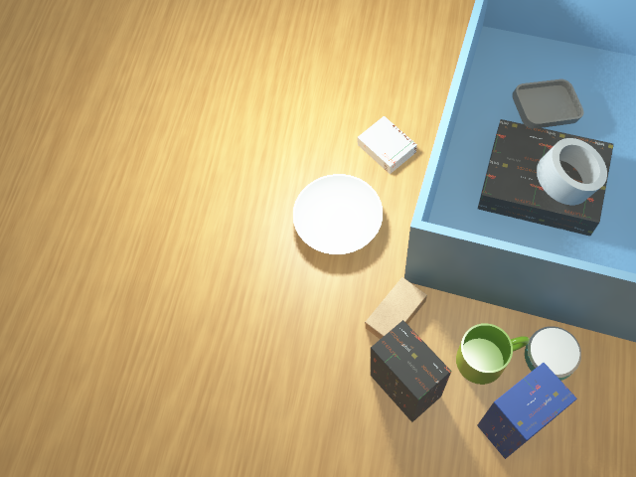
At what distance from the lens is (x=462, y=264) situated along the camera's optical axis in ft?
3.735

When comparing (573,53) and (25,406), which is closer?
(25,406)

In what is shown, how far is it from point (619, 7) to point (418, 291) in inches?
25.81

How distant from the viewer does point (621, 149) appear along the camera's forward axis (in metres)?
1.352

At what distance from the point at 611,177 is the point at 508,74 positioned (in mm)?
289

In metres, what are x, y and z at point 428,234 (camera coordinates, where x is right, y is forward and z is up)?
(0.164, 1.078, 0.007)

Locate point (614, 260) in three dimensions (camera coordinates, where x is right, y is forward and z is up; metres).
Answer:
(0.514, 1.261, -0.039)

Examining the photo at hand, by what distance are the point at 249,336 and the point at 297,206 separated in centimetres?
24.8

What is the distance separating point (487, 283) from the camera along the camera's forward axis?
3.851 ft

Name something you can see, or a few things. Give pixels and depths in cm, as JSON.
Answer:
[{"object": "can", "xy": [554, 351], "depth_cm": 116.9}, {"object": "box", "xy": [524, 187], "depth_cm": 126.7}]

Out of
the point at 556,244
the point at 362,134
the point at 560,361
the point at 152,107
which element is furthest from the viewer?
the point at 152,107

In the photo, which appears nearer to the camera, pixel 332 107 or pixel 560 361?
pixel 560 361

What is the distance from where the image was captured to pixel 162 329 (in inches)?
49.77

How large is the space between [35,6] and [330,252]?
0.900m

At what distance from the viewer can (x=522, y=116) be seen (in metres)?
1.310

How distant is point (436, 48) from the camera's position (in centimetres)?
148.1

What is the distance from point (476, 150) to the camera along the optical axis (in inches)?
53.98

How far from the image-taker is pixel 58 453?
118.6 cm
